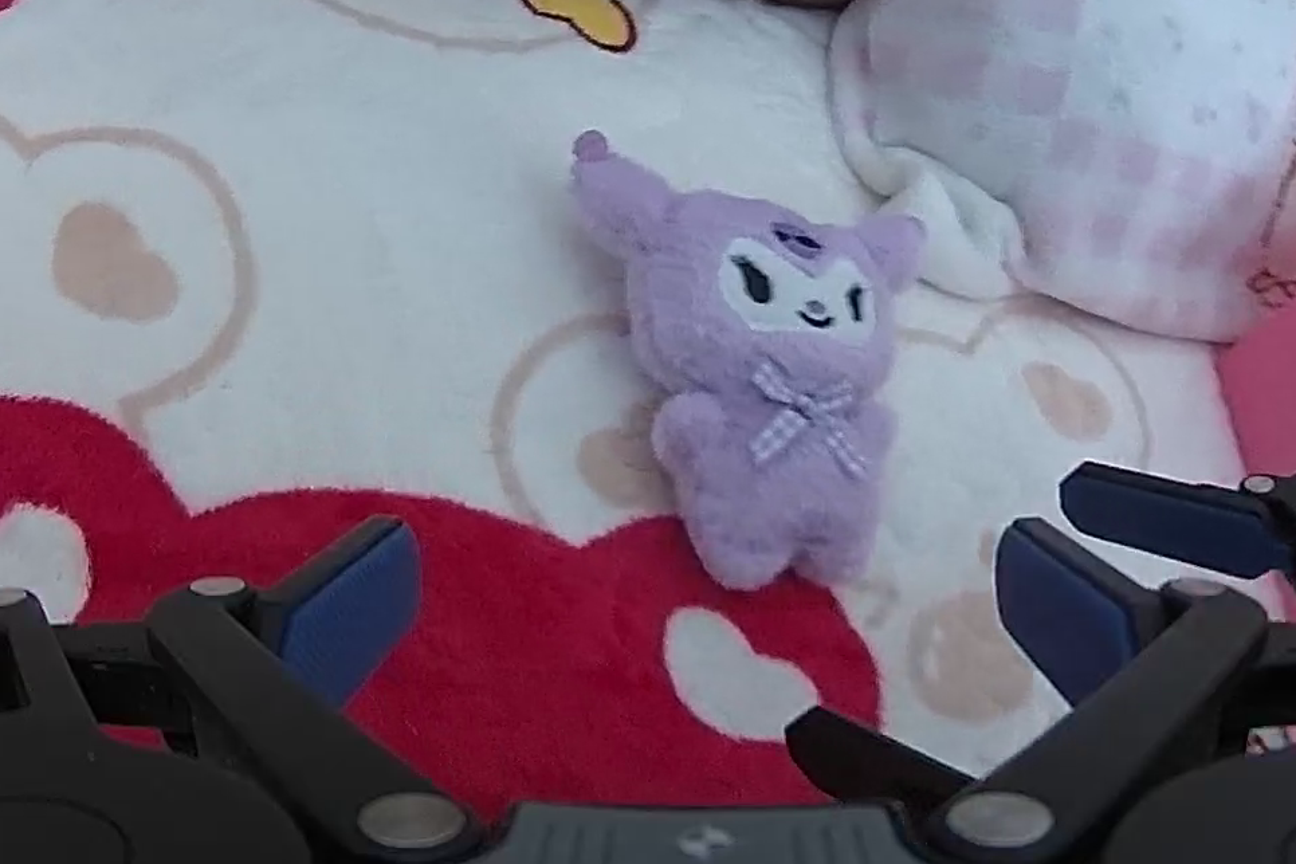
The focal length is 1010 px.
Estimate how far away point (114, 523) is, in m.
0.185
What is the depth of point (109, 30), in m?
0.240
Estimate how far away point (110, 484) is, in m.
0.188
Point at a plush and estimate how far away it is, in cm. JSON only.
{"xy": [760, 313], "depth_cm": 23.9}
